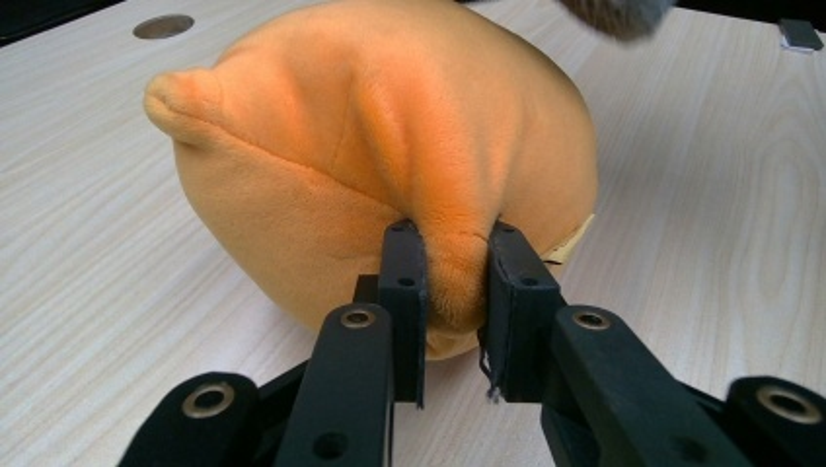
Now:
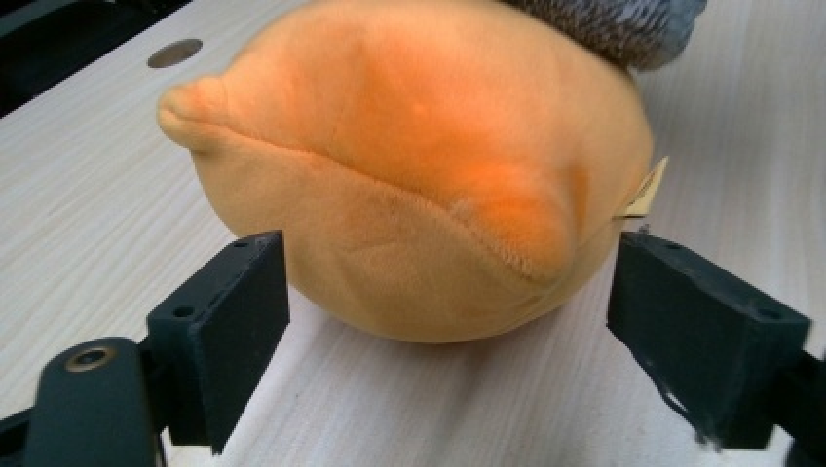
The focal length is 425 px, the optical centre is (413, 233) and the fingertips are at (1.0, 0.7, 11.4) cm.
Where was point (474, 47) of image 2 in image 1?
[454, 93]
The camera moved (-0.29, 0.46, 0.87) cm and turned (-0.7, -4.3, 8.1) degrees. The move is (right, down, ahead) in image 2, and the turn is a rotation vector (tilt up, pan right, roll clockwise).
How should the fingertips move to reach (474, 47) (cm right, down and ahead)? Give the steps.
In image 1: (454, 93)
Lens distortion: small
Without the rotation = (454, 93) rotated by (0.7, 4.3, -8.1) degrees = (466, 79)
Parallax in y = 79 − 47 = 32 px
Pixels from centre = 79 − 233 = -154 px
Depth = (focal length × move down − pixels from centre × move ahead) / parallax = (425 × 0.46 − (-154) × 0.87) / 32 = (195.5 − (-133.98)) / 32 = 329.48 / 32 = 10.3 cm
Right of the camera = (x − centre x) × depth / focal length = (474 − 413) × 10.3 / 425 = 1.5 cm
Down from the camera = (y − centre y) × depth / focal length = (47 − 233) × 10.3 / 425 = -4.5 cm
Offset = (right, down, depth) − fingertips = (1.5, -4.5, 10.3) − (1.0, 0.7, 11.4) = (0.5, -5.2, -1.1) cm
Between the fingers? no
